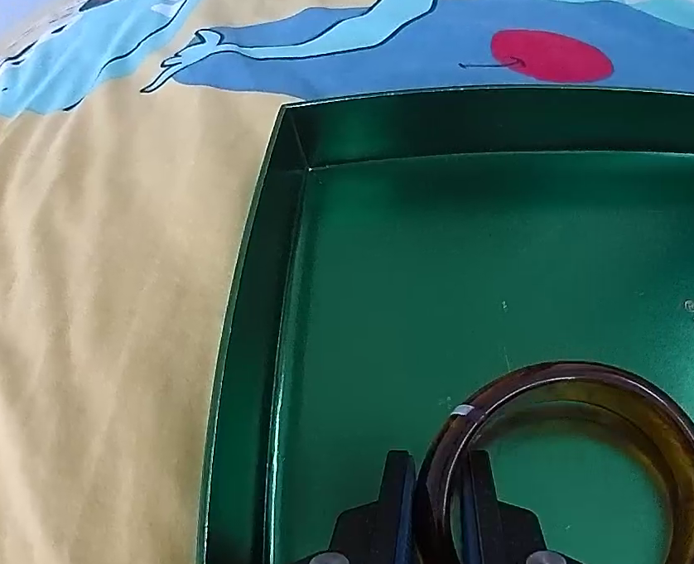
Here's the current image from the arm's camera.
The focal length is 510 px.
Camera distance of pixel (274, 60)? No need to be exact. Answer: 28 centimetres
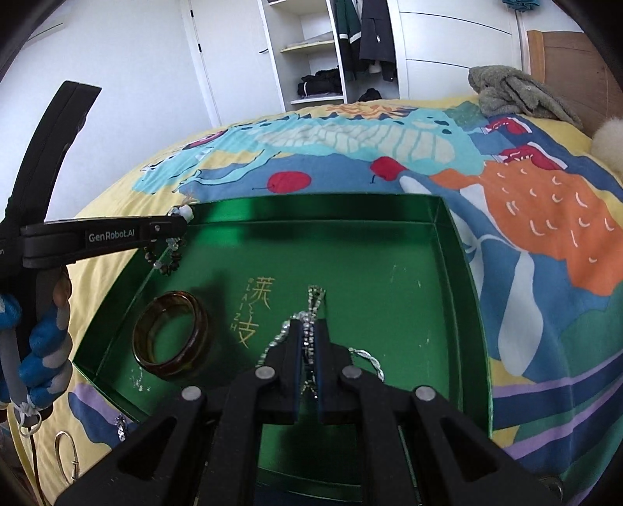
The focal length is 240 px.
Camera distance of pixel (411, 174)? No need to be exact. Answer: 25 centimetres
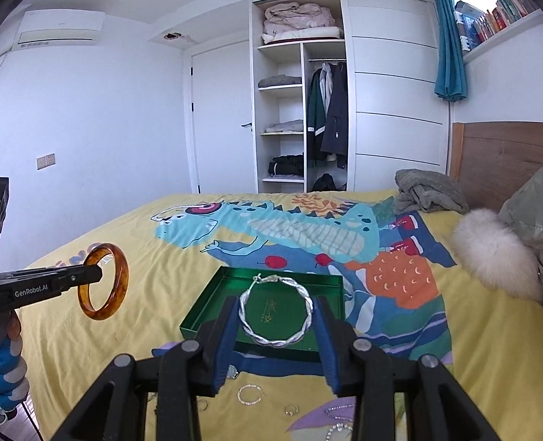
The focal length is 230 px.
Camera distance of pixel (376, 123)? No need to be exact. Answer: 138 centimetres
